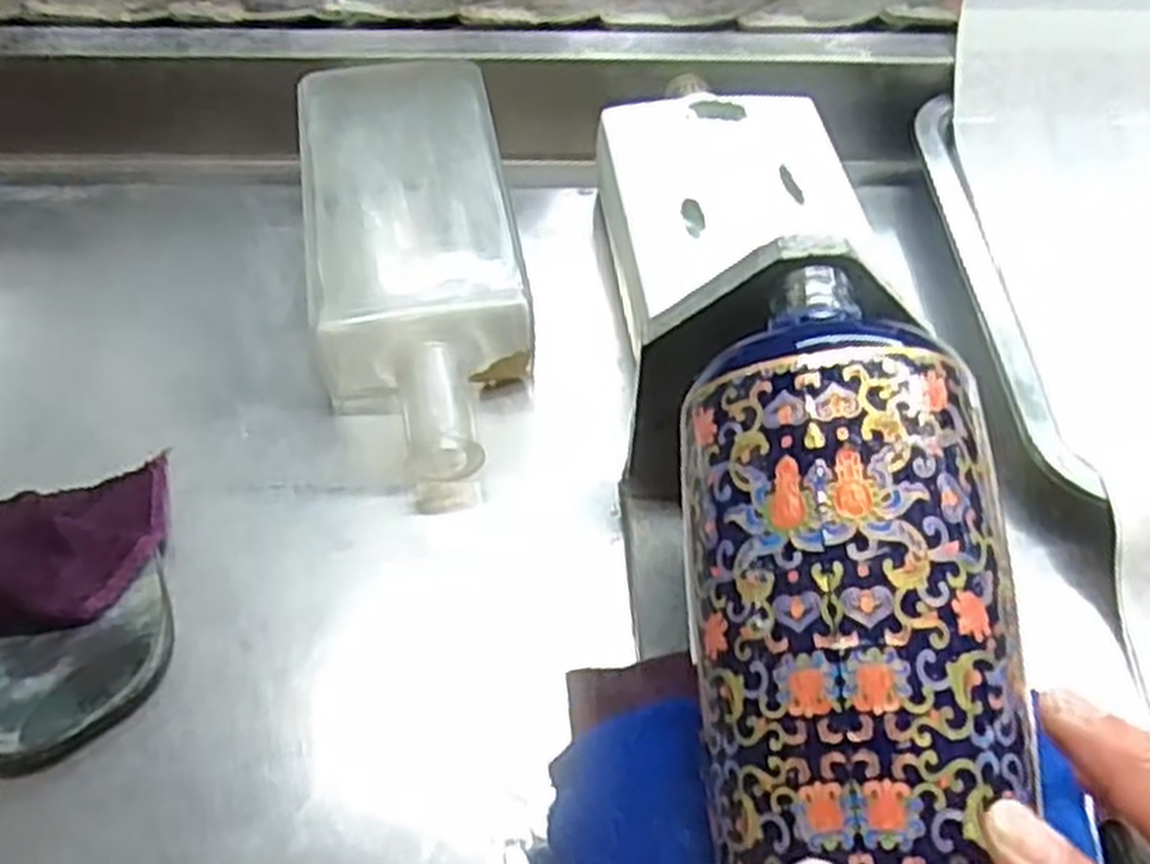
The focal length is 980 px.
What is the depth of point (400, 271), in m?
0.412
